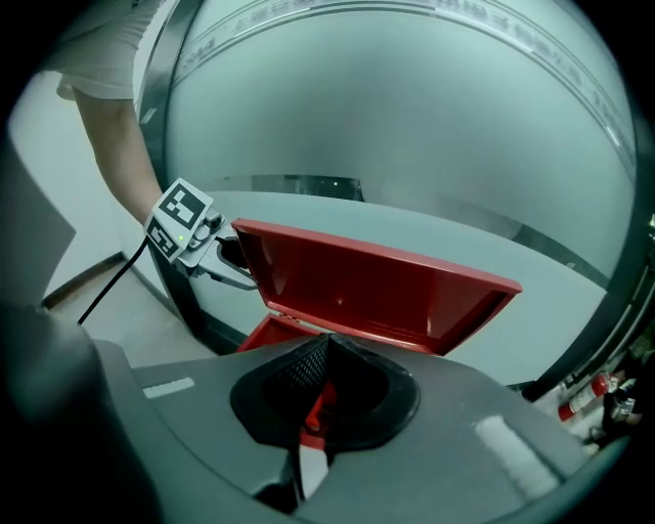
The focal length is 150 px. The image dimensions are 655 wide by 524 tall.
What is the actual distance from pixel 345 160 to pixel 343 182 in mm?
42

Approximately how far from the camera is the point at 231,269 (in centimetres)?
20.1

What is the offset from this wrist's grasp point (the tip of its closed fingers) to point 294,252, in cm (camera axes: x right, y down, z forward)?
(-3.5, -6.0, 7.2)

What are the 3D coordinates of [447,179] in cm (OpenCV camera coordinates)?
(20.9, -13.9, 21.6)

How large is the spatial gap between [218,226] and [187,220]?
0.169ft

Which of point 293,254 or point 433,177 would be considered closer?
point 293,254

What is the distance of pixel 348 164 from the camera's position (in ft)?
0.839

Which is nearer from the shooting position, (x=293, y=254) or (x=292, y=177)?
(x=293, y=254)

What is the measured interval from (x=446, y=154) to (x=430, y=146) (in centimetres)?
3.2

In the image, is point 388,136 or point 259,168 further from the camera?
point 259,168

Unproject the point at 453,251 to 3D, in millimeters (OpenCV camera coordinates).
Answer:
(248, -14, 260)

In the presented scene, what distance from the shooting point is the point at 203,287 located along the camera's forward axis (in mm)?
543

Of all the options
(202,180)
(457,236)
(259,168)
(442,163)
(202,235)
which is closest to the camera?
(202,235)

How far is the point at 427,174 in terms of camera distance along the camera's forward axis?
8.85 inches

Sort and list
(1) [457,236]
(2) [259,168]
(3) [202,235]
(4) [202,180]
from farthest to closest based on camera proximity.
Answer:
(4) [202,180]
(2) [259,168]
(1) [457,236]
(3) [202,235]

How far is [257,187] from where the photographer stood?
1.058ft

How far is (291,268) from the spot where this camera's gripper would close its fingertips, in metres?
0.111

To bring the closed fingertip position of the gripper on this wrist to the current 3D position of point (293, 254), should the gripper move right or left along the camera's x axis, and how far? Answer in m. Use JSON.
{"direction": "left", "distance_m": 0.037}

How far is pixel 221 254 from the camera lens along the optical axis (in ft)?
0.676

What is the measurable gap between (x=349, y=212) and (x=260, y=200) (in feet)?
0.691

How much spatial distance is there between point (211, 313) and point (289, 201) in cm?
66.1

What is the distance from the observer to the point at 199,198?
168mm

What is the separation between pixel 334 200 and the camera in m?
0.289

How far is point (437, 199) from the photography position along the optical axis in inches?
9.30

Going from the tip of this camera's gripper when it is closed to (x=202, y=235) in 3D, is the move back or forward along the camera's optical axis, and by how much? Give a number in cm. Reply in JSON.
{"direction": "forward", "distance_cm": 7.0}

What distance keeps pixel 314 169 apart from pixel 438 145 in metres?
0.231

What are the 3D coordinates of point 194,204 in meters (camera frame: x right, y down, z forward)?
(-0.181, -0.073, 0.162)
